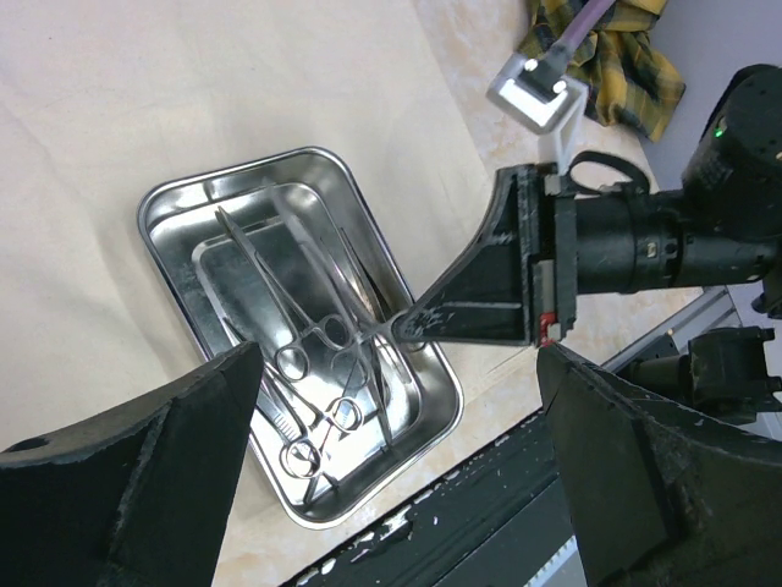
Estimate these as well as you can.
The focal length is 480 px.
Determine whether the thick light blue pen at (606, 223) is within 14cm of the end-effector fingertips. not in view
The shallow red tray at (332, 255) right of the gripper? not in frame
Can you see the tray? yes
